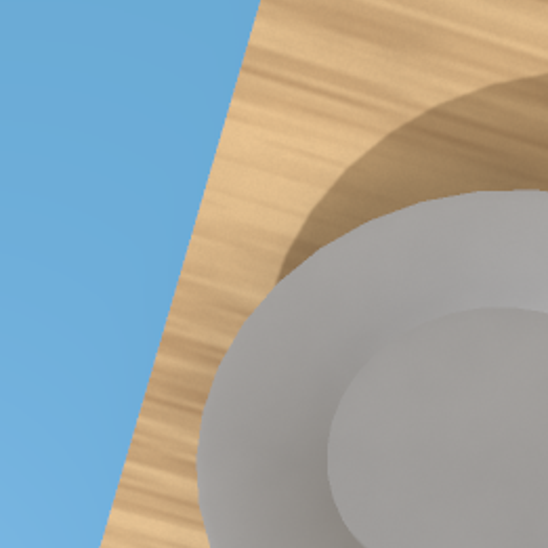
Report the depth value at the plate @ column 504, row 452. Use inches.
11.4

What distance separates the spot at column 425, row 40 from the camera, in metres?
0.252

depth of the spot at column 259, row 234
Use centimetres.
27.3

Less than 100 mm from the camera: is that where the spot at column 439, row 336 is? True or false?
false

